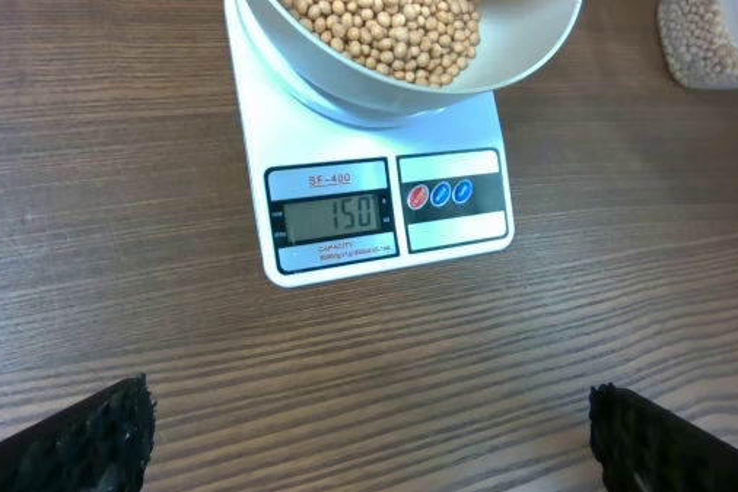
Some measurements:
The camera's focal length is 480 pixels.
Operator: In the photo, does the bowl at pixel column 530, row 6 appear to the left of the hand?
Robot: no
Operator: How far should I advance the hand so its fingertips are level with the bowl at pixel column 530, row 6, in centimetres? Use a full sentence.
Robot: The approach-axis offset between the TCP and the bowl at pixel column 530, row 6 is 20.1 centimetres.
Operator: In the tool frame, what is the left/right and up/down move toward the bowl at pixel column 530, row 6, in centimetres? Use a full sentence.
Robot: To line the gripper up with the bowl at pixel column 530, row 6 in its own frame, it should move 7.6 centimetres to the right and 7.4 centimetres up.
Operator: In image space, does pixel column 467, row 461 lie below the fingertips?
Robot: Yes.
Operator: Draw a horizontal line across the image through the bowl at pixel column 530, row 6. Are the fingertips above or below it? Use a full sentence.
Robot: In the image, the fingertips are below the bowl at pixel column 530, row 6.
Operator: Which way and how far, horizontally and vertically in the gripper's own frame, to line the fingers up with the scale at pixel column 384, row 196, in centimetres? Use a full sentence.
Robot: In the gripper frame, pointing the fingers straight at the scale at pixel column 384, row 196 calls for a shift of 0.1 centimetres to the right and 2.2 centimetres down.
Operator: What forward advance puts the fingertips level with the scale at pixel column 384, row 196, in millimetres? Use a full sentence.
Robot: Along where the gripper points, the separation between its tips and the scale at pixel column 384, row 196 is 176 millimetres.
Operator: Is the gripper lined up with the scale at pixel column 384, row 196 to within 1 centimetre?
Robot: no
